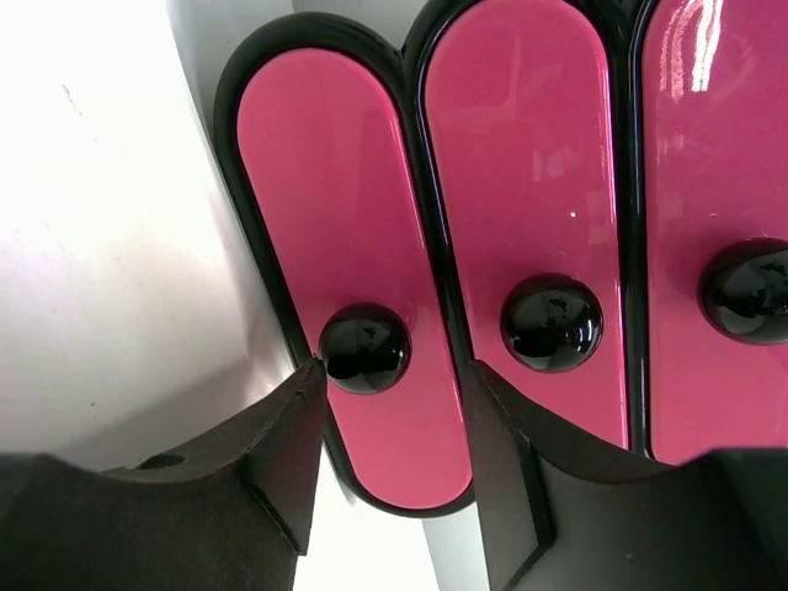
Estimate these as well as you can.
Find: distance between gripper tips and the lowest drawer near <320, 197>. 6.0 cm
